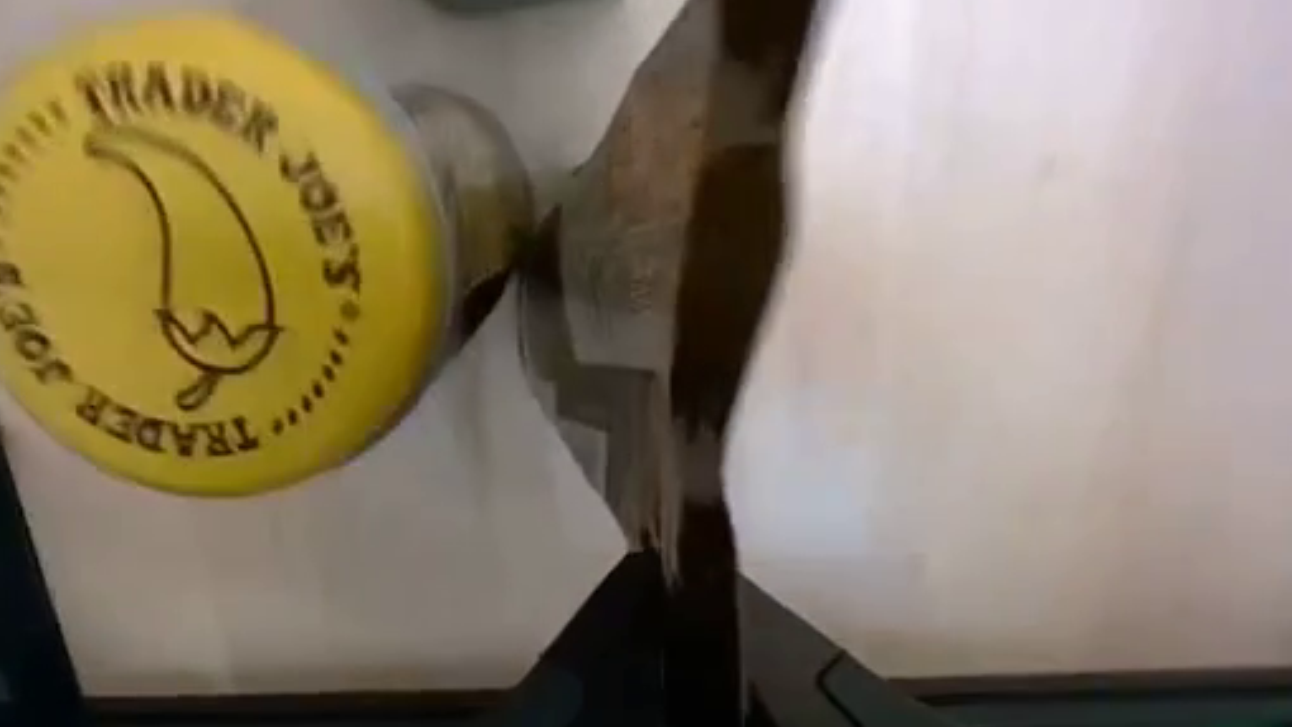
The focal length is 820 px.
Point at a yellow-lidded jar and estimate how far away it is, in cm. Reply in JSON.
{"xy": [209, 279], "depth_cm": 8.1}
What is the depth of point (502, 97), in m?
0.175
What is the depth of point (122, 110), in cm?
7.7
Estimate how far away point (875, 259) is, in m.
0.182
